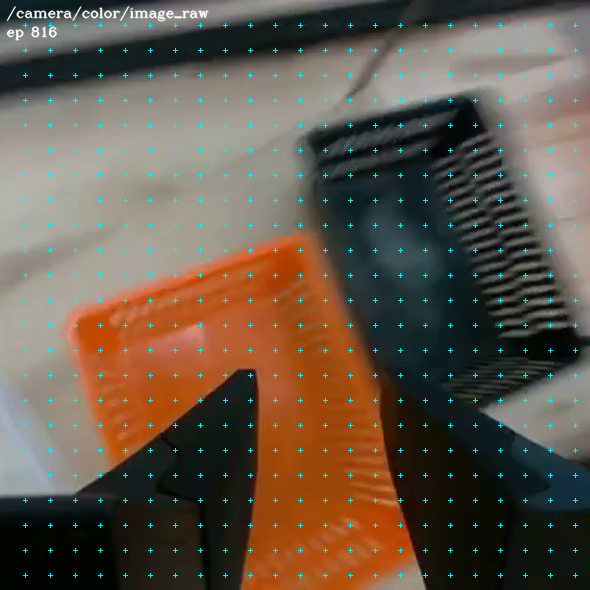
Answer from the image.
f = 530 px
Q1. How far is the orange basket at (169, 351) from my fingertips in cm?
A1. 21.1 centimetres.

